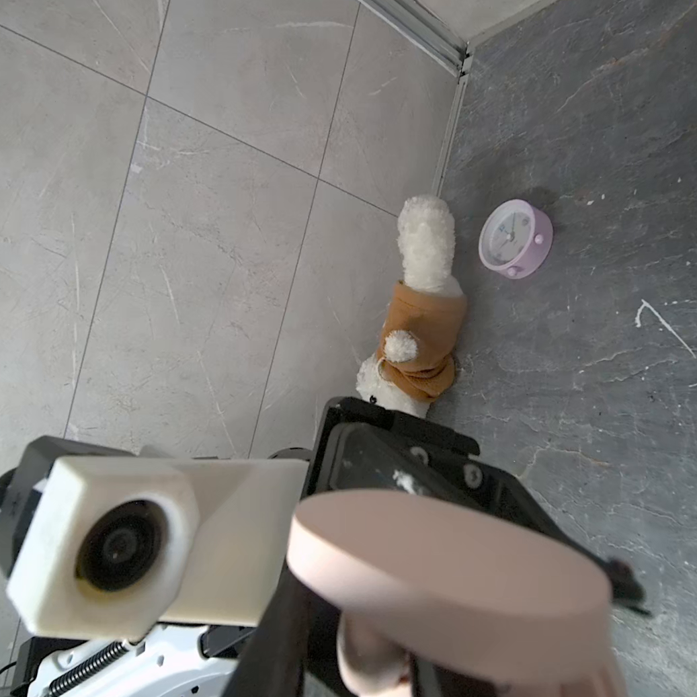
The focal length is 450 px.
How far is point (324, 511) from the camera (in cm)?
8.6
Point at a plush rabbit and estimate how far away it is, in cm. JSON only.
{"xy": [423, 321], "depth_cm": 56.7}
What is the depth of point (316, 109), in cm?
69.1
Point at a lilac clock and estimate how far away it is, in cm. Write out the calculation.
Location: (516, 238)
Endpoints: (484, 224), (547, 255)
Span in pixels = √((547 − 484)² + (255 − 224)²) = 70 px
Physical span ≈ 9.1 cm
Depth = focal length × physical span ÷ span in pixels = 450 × 9.1 ÷ 70 = 58.5 cm
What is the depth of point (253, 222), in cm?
66.3
